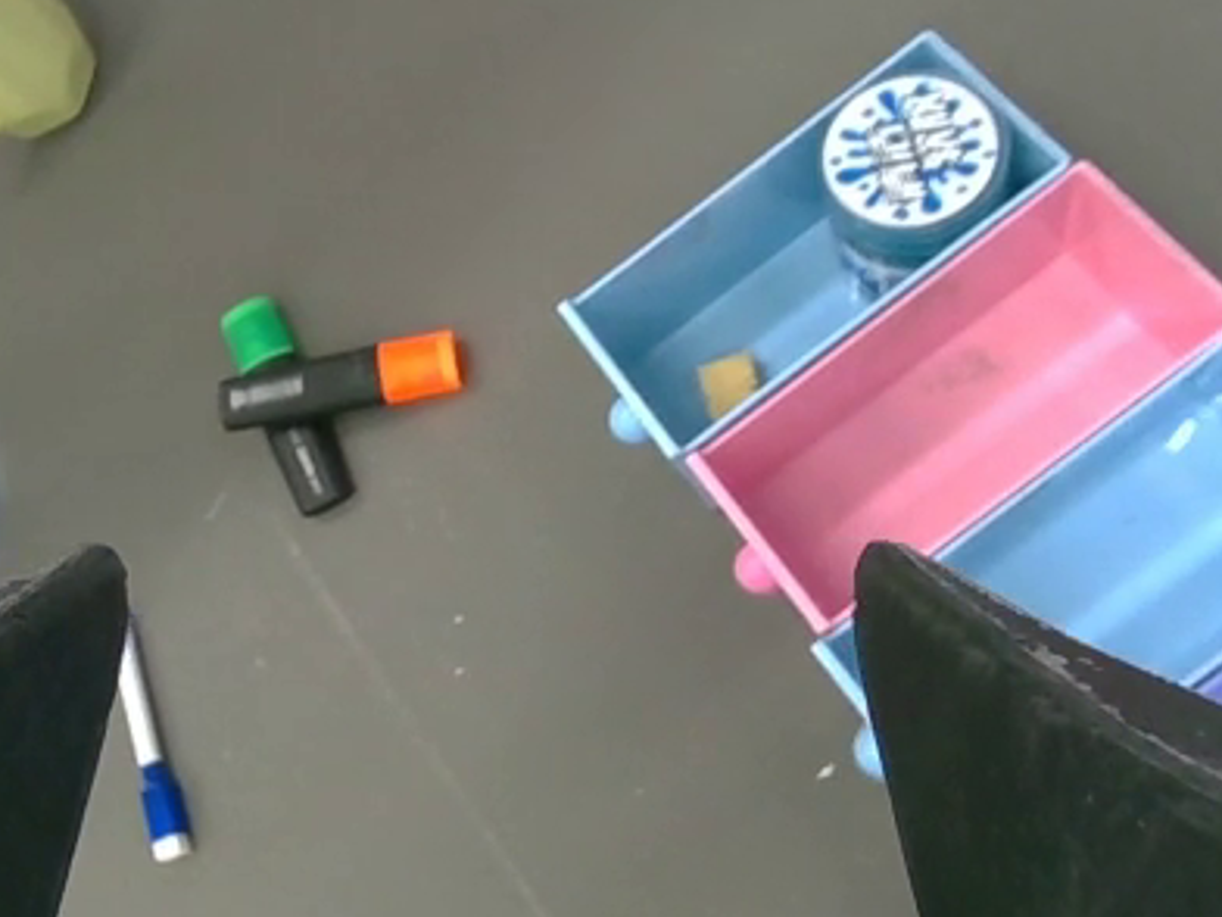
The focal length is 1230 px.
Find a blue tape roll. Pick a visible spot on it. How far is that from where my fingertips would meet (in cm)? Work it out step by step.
Where the fingertips would meet: at (486, 570), depth ≈ 14.9 cm
Blue tape roll: at (914, 160), depth ≈ 42.2 cm
Forward = object depth − fingertip depth = 42.2 − 14.9 = 27.3 cm
Right of the fingertips ≈ 14.2 cm
Down from the fingertips ≈ -10.4 cm
Straight-line distance = √(forward² + right² + down²) = √(27.3² + 14.2² + (-10.4)²) = 32.5 cm
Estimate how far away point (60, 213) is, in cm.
63.2
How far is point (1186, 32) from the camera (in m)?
0.48
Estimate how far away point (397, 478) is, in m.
0.53
